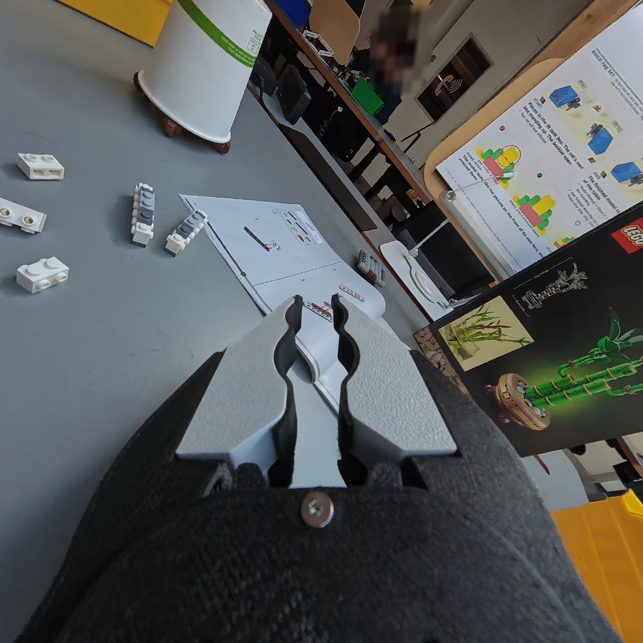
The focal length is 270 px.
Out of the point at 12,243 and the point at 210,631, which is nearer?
the point at 210,631

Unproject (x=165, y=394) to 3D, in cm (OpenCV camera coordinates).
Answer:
(-8.3, 3.8, 14.3)

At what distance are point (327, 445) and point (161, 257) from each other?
0.18m

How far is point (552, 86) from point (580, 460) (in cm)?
517.3

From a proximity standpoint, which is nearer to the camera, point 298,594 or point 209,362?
point 298,594

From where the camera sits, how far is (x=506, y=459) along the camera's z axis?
6.2 cm

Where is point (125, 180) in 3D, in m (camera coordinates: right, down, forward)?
(-0.144, -0.104, 0.198)

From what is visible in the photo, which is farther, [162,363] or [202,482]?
[162,363]

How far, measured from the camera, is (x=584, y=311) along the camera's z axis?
281 millimetres

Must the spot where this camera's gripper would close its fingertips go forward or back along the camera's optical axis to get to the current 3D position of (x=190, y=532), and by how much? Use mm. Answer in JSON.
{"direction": "back", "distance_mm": 106}

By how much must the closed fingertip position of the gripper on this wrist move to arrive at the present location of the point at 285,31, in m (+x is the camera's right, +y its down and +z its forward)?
(-0.224, -1.803, 1.537)

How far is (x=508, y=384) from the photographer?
32.5 centimetres

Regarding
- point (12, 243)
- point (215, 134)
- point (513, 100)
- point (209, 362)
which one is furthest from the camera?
point (513, 100)

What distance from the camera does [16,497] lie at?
0.312ft

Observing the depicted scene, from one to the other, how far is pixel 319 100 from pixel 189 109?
1.81 meters

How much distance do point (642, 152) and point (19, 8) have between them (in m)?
0.68

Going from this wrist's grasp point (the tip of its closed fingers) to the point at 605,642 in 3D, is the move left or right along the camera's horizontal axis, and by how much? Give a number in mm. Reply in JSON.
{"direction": "right", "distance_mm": 43}

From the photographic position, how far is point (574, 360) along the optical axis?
0.946 ft

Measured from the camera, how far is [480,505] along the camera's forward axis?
54mm

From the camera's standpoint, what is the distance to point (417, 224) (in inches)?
48.56

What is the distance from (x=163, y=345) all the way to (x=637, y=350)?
0.41m

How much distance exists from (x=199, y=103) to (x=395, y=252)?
40.1 cm

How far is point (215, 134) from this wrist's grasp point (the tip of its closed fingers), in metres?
0.24

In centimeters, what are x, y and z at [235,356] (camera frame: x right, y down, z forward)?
(-2.9, 1.2, 9.3)

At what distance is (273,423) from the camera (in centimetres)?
7.0

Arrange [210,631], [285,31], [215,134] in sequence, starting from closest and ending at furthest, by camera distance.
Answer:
[210,631] → [215,134] → [285,31]

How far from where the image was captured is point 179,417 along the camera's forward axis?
7.2cm
